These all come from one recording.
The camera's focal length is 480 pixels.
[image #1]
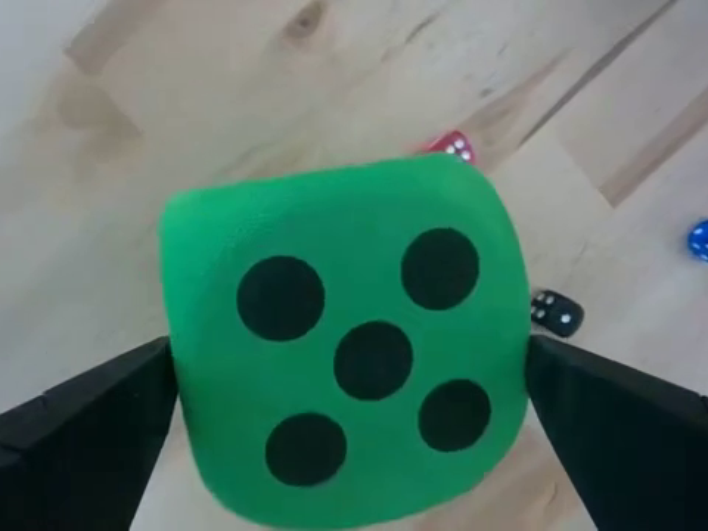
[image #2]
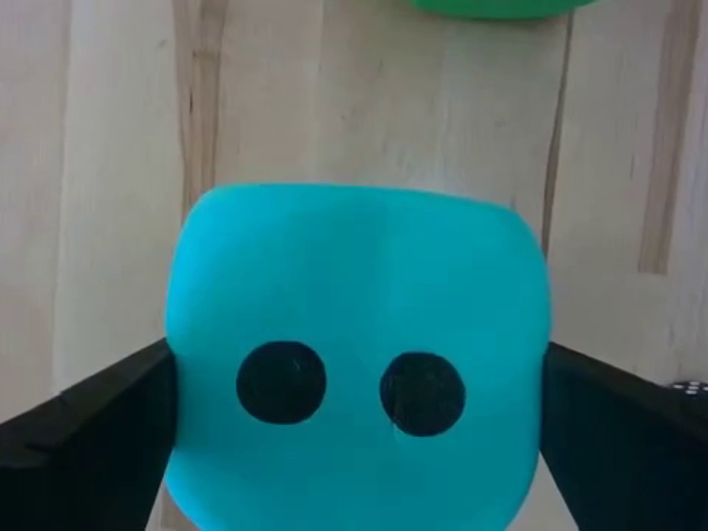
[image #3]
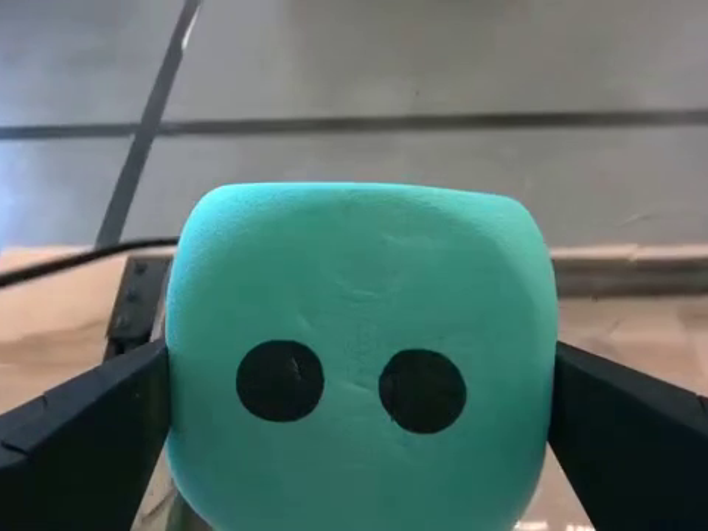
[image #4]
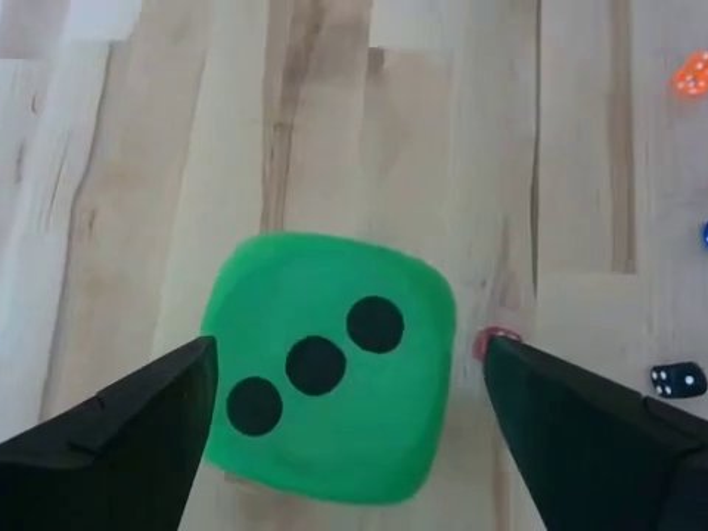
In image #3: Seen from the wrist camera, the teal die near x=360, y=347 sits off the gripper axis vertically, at 1 cm up.
